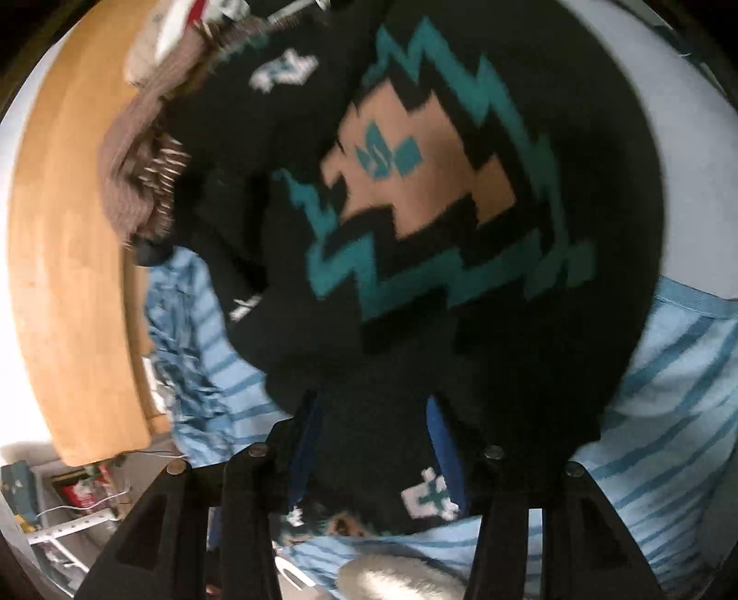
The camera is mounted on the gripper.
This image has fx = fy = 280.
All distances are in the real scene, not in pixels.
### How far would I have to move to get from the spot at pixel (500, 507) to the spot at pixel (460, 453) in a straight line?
0.026 m or so.

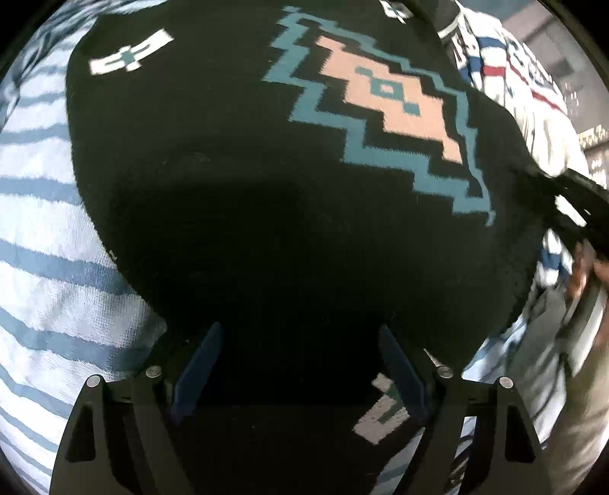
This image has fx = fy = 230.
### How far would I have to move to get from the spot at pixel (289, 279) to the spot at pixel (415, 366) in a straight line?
0.075 m or so.

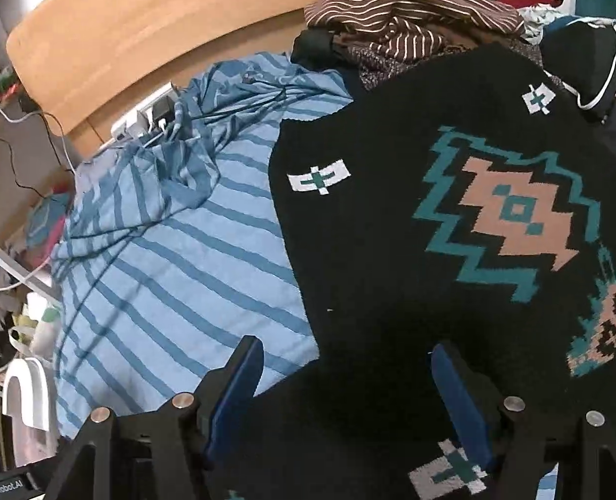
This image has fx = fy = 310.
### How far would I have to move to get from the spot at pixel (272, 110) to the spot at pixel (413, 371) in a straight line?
0.409 m or so.

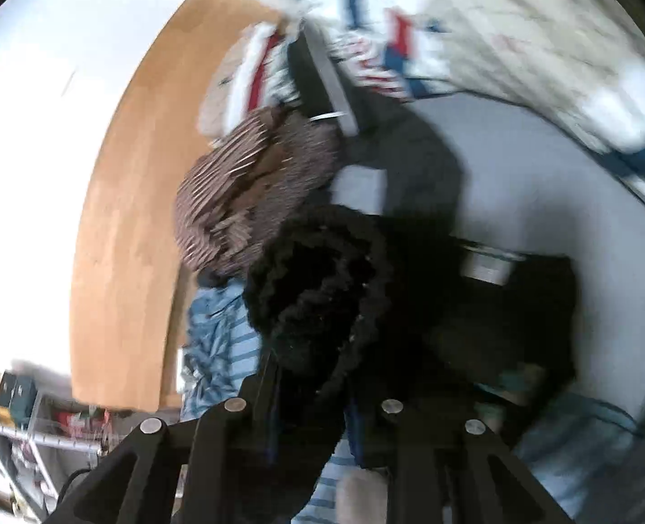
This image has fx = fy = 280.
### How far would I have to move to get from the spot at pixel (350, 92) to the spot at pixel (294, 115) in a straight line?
0.161 m or so.

